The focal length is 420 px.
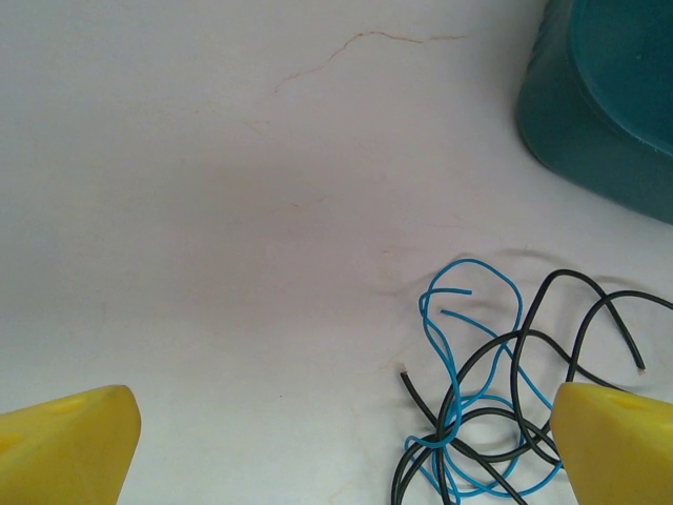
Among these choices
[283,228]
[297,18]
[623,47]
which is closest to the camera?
[283,228]

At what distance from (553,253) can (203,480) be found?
21.2 centimetres

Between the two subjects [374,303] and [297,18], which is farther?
[297,18]

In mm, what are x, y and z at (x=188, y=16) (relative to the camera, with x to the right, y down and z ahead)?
(-80, -127, 221)

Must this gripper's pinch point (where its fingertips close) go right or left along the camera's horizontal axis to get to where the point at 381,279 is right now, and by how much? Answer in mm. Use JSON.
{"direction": "right", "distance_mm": 21}

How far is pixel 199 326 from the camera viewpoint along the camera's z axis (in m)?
0.190

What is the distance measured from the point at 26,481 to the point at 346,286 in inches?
6.04

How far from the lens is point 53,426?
0.071 m

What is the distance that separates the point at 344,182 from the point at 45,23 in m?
0.169

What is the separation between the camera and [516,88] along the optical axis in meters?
0.250

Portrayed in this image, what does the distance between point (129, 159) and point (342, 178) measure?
4.14 inches

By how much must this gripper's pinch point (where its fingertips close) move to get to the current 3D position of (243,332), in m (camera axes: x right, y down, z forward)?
(-0.045, 0.003, 0.099)

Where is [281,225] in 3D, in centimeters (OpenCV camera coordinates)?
(-2.8, -1.3, 20.6)

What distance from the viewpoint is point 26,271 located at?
7.13 inches

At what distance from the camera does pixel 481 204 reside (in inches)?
9.02

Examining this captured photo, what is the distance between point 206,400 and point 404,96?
0.621ft

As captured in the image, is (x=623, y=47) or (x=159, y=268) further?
(x=623, y=47)

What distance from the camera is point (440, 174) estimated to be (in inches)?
8.99

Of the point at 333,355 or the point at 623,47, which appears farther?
the point at 623,47

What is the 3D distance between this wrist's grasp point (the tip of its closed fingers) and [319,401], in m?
0.105

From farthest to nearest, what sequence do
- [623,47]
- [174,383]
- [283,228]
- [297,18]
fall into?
1. [623,47]
2. [297,18]
3. [283,228]
4. [174,383]

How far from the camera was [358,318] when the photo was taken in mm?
204

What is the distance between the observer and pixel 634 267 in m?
0.239

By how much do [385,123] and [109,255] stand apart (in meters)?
0.155

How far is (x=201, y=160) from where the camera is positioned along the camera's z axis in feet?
0.675

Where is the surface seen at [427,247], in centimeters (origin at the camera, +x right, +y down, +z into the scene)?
(4.8, -0.2, 21.8)

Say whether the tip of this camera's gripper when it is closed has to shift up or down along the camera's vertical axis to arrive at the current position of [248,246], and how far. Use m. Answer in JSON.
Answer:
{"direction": "up", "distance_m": 0.037}
